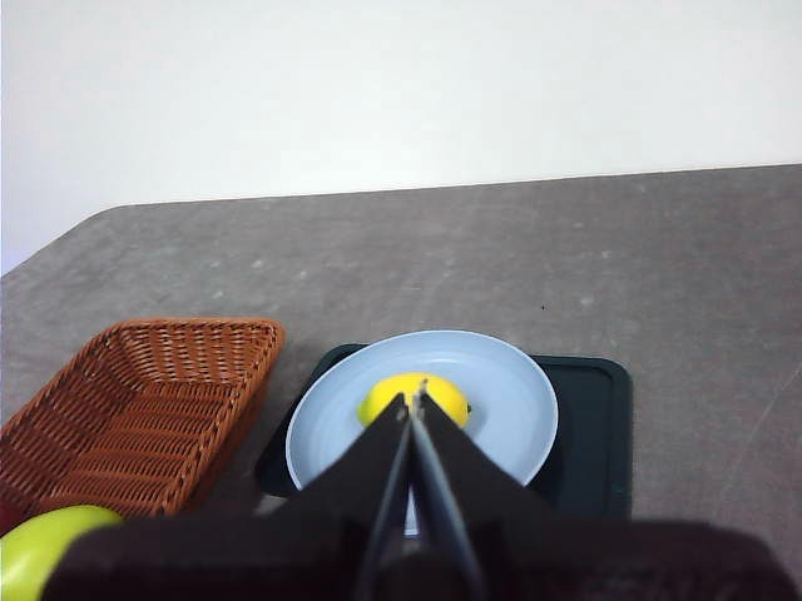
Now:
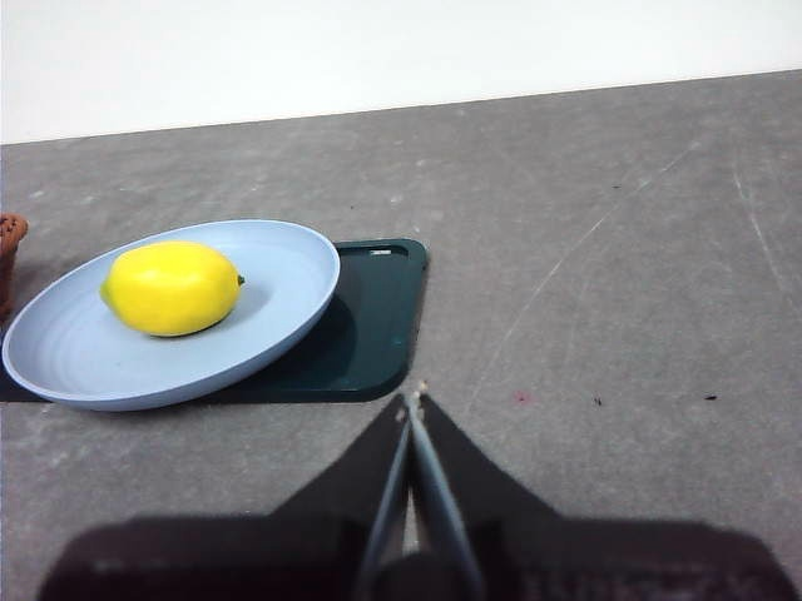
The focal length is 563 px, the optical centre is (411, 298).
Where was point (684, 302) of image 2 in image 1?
out of view
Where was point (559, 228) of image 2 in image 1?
[765, 359]
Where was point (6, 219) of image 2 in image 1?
[269, 328]
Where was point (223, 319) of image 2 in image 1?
hidden
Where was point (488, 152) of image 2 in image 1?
[676, 246]
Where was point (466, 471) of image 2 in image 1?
on the gripper
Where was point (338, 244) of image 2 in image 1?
[540, 359]
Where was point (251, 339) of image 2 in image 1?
hidden
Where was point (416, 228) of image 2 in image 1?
[613, 341]
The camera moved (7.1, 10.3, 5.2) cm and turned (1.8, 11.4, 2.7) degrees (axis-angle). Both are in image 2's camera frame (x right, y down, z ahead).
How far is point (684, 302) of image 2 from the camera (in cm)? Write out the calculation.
Same point in image 1: out of view, so can't triangulate
Depth by eye: about 33.6 cm
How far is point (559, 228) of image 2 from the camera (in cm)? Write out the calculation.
Same point in image 1: (765, 359)
Lens distortion: small
With the camera's turn undone = (765, 359) rotated by (-1.8, -11.4, -2.7) degrees = (628, 358)
Shift in y = 358 - 228 = 130 px
Pixels from centre = 358 - 298 = 60 px
Depth = (focal length * move down - pixels from centre * move ahead) / shift = (563 * 10.3 - 60 * 5.2) / 130 = (5798.9 - 312) / 130 = 5486.9 / 130 = 42.2 cm
